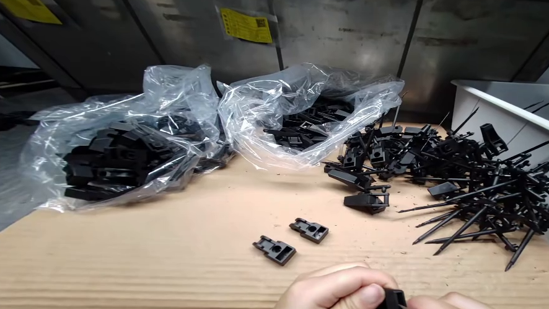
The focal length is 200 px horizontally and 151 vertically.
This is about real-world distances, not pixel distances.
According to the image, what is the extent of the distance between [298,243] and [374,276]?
9.9 centimetres

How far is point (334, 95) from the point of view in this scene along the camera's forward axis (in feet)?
1.430

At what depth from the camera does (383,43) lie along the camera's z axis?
394 millimetres

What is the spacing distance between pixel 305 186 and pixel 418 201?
5.94 inches

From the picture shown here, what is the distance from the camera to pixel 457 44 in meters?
0.337

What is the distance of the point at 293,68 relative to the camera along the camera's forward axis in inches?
14.10

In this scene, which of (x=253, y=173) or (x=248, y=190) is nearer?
(x=248, y=190)

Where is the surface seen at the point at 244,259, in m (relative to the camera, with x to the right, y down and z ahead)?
(-0.028, 0.127, 0.185)

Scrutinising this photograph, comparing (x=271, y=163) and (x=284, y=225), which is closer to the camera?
(x=284, y=225)

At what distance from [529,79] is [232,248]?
2.289ft

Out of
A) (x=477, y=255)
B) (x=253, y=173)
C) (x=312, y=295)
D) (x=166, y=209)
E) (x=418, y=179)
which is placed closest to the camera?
(x=312, y=295)

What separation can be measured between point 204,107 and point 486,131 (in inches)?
15.56

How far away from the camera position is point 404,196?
8.31 inches

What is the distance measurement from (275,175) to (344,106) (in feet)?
0.806

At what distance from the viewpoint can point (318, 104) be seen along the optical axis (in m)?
0.424

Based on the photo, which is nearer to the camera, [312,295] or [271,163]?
[312,295]

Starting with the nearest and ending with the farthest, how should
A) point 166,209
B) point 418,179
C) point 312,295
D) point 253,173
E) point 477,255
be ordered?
point 312,295, point 477,255, point 418,179, point 166,209, point 253,173

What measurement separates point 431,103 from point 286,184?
504mm

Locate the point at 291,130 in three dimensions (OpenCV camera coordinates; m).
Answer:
(0.033, -0.059, 0.384)

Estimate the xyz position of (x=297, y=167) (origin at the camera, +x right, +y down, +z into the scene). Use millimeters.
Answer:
(28, 21, 250)

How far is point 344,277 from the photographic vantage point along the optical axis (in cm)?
10.1

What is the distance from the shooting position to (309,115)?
40.2 centimetres

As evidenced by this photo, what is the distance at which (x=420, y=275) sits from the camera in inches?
5.01
